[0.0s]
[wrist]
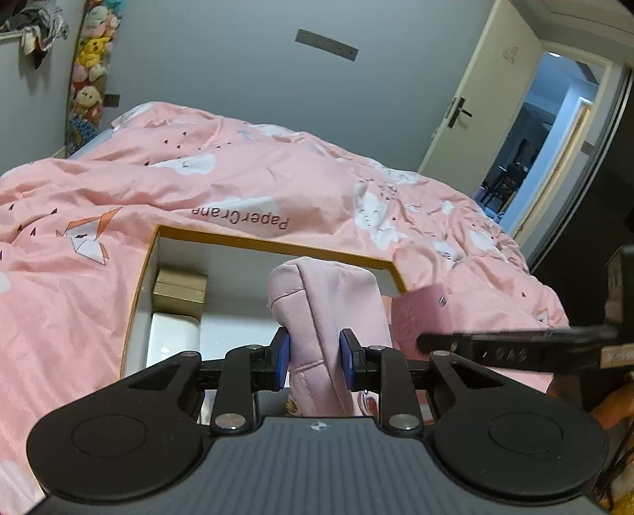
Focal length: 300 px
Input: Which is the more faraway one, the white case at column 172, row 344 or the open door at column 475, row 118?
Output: open door
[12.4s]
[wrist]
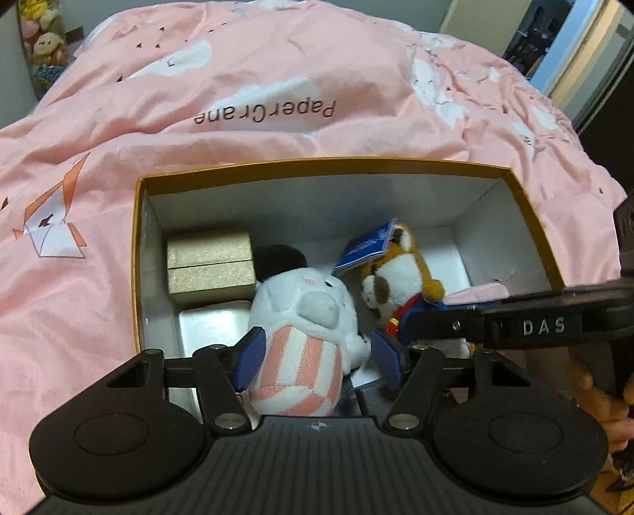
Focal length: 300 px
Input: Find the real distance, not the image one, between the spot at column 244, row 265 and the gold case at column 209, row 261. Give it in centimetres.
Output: 2
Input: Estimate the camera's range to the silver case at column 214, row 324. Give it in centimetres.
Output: 20
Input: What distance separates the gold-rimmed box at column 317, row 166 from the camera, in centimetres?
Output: 17
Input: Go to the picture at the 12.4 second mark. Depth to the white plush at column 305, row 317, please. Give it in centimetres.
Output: 17
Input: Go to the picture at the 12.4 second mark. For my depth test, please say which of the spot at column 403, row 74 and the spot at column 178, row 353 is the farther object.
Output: spot at column 403, row 74
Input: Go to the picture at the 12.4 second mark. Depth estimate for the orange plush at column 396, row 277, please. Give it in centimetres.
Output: 20
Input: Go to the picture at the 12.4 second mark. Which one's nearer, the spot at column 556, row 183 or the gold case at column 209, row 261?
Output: gold case at column 209, row 261
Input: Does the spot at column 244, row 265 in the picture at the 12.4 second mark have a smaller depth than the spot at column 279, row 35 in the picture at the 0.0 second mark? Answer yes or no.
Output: Yes
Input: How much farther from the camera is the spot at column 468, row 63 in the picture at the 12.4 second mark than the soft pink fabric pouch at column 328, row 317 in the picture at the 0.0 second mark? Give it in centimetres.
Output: 54
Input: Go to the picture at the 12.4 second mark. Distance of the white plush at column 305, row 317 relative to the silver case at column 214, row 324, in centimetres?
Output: 7
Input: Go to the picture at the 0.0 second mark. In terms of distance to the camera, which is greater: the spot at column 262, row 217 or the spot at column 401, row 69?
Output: spot at column 401, row 69
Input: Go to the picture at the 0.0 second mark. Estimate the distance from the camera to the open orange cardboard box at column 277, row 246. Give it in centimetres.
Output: 33
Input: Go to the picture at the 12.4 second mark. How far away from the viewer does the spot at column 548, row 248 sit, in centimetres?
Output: 20
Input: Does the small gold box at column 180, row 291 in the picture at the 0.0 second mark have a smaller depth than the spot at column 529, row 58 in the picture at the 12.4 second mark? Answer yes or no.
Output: Yes
